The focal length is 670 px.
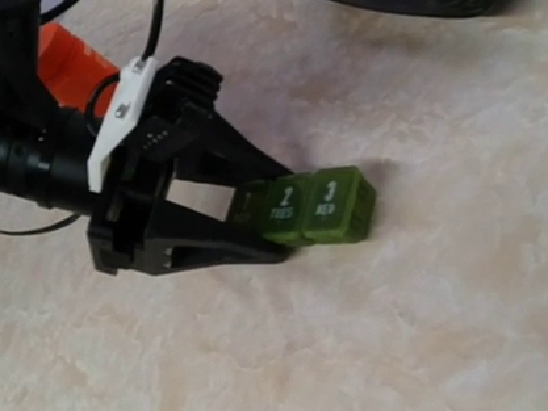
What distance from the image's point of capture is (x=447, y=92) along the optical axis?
1.192 feet

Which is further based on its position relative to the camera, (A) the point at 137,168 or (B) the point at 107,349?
(B) the point at 107,349

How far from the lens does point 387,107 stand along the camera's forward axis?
0.388 metres

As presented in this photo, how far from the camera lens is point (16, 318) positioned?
21.57 inches

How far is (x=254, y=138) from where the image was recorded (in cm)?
45.4

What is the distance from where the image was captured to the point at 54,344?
49.1 cm

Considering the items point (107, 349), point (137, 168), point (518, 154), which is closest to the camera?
point (518, 154)

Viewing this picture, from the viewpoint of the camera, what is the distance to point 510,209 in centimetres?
30.4

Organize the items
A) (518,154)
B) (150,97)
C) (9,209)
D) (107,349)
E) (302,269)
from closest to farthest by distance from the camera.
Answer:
(150,97) → (518,154) → (302,269) → (107,349) → (9,209)

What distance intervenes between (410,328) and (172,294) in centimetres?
17.8

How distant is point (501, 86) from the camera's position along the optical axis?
0.341 metres

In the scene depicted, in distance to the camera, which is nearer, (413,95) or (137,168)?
(137,168)

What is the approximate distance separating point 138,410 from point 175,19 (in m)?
0.377

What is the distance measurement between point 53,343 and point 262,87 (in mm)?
248

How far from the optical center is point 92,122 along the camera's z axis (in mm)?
355

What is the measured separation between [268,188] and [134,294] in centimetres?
14.0

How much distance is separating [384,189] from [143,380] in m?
0.191

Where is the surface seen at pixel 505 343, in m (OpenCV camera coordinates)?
(0.099, 0.059, 0.274)

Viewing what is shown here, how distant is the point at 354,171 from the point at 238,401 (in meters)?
0.137

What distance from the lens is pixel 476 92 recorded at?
350mm

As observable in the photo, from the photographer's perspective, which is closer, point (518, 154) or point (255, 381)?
point (518, 154)

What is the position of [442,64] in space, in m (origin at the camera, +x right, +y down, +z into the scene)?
(0.097, -0.081, 0.376)

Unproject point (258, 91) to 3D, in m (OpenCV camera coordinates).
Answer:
(-0.011, -0.082, 0.478)
